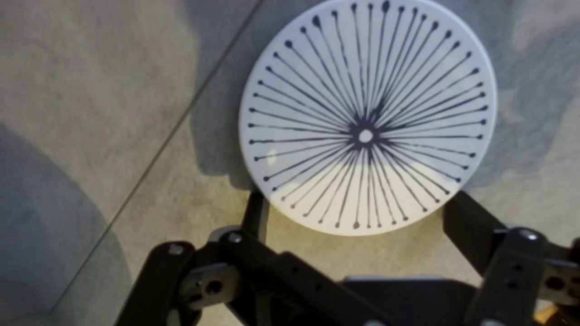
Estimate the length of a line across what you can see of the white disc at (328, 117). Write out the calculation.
True span ≈ 10.0 cm
Edge pixels: (239, 117), (495, 117)
Span in the image = 495 - 239 = 256 px
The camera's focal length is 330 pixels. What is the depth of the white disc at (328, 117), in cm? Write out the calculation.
Depth = focal length · true span / span in the image = 330 · 10.0 / 256 = 12.9 cm
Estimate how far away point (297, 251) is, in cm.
17.1
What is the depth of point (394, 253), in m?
0.172
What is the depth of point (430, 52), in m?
0.120
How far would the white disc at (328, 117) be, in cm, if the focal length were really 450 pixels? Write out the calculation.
Depth = focal length · true span / span in the image = 450 · 10.0 / 256 = 17.6 cm
